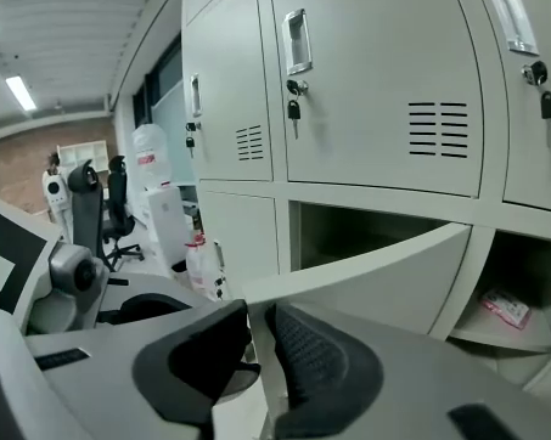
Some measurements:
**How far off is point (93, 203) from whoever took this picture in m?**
It's about 0.751 metres away.

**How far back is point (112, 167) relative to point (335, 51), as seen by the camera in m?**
Looks like 1.369 metres.

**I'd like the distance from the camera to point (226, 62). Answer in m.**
About 0.301 metres from the camera.

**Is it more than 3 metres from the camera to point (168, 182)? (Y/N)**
N

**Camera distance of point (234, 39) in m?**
It's roughly 0.269 metres from the lens.

